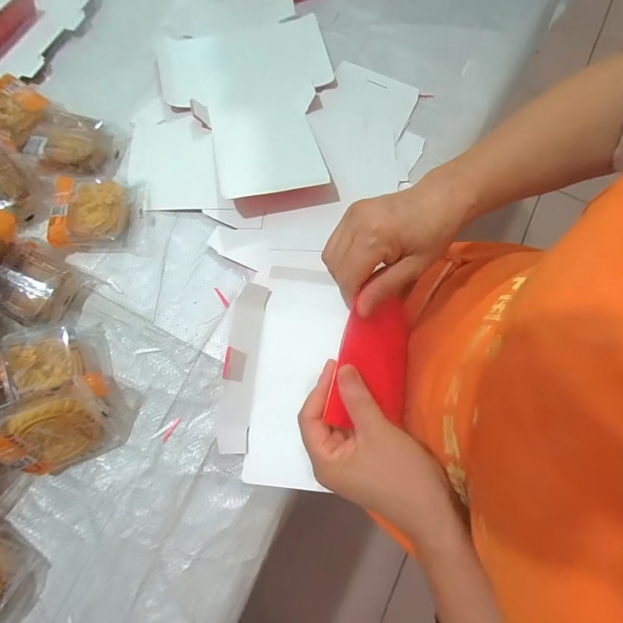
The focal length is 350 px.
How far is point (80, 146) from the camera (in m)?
0.423
